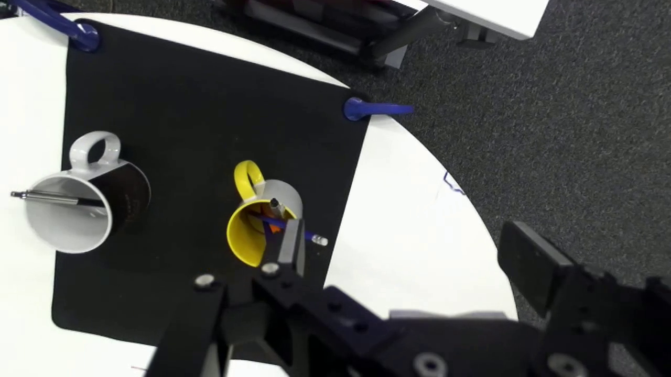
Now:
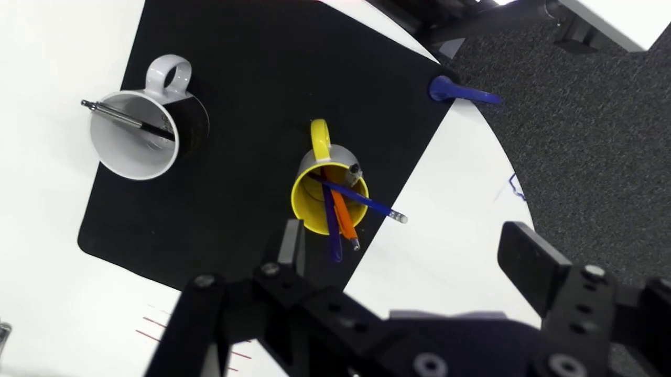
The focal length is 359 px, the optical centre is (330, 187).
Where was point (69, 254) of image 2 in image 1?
[47, 333]
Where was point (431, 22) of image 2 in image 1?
[369, 39]
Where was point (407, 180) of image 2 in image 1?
[347, 199]
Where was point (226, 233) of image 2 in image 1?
[189, 283]
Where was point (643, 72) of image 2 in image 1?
[586, 42]
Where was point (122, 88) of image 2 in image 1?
[62, 168]
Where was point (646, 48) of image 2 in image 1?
[530, 35]
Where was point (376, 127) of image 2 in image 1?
[304, 156]
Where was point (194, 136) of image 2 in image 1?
[130, 200]
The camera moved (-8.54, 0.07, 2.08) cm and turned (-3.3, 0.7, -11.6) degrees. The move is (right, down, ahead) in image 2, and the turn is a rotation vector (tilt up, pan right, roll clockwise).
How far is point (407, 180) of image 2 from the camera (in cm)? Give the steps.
Same point in image 1: (347, 199)
Lens distortion: small
Corrected for the turn = (347, 199) rotated by (3.3, -0.7, 11.6) degrees = (342, 181)
Shift in x = 342 - 407 = -65 px
Pixels from centre = 342 - 330 = 12 px
Depth = (focal length * move right - pixels from centre * move ahead) / shift = (359 * (-8.54) - 12 * 2.08) / (-65) = (-3065.86 - 24.96) / (-65) = -3090.82 / (-65) = 47.6 cm
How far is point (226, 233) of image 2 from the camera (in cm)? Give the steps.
Same point in image 1: (189, 283)
Lens distortion: small
Corrected for the turn = (189, 283) rotated by (3.3, -0.7, 11.6) degrees = (171, 231)
Shift in x = 171 - 226 = -55 px
Pixels from centre = 171 - 330 = -159 px
Depth = (focal length * move right - pixels from centre * move ahead) / shift = (359 * (-8.54) - (-159) * 2.08) / (-55) = (-3065.86 - (-330.72)) / (-55) = -2735.14 / (-55) = 49.7 cm
